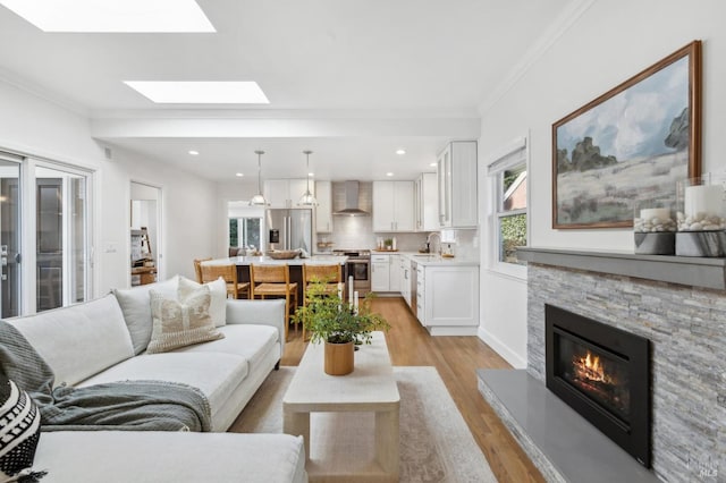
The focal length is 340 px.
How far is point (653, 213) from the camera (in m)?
1.393
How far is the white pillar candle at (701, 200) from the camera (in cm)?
121.7
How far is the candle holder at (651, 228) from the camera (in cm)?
140.4
